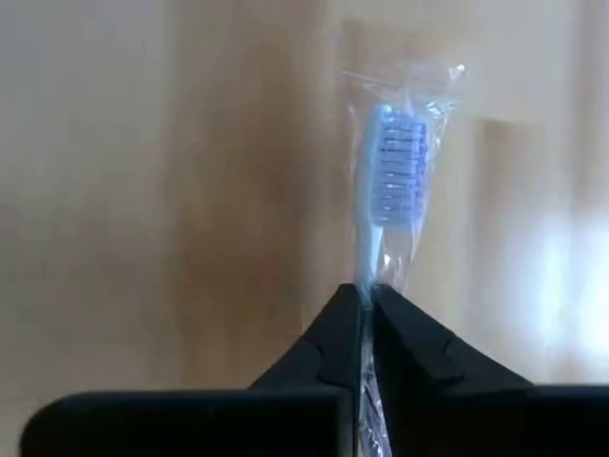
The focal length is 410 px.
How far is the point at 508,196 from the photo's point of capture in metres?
0.128

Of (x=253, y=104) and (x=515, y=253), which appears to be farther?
(x=515, y=253)

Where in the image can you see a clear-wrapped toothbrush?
(392,166)

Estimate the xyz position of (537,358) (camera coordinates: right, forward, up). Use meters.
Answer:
(0.078, 0.133, -0.044)

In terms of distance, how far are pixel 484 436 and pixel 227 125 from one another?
84 millimetres

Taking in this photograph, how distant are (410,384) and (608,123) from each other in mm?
134

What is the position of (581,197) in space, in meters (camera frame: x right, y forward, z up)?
(0.097, 0.137, 0.011)

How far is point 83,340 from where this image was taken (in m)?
0.093

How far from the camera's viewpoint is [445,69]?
0.390 feet

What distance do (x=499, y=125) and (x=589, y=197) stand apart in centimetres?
4.7

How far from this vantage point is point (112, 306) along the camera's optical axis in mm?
94

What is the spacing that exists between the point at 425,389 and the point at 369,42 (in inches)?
3.57

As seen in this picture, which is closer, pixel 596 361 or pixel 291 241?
pixel 291 241

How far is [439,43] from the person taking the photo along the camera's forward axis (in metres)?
0.118

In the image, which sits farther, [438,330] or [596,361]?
[596,361]

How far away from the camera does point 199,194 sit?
0.324ft

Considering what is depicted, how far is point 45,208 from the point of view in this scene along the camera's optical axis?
0.295 feet

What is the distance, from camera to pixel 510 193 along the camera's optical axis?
0.128 metres
